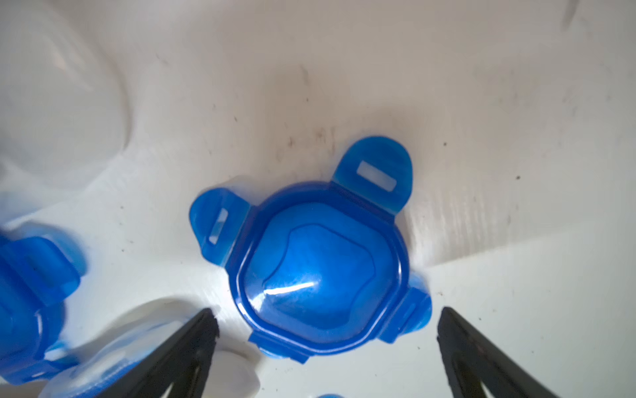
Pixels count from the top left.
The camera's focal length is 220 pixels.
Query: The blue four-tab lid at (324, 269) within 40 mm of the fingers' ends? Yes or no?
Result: Yes.
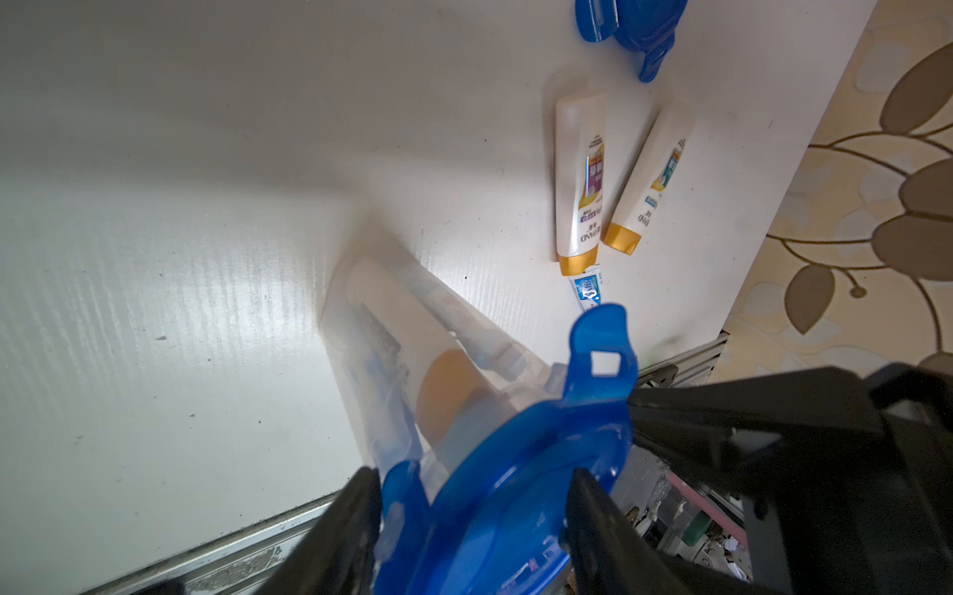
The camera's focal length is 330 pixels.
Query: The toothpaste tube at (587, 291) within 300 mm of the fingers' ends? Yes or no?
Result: Yes.
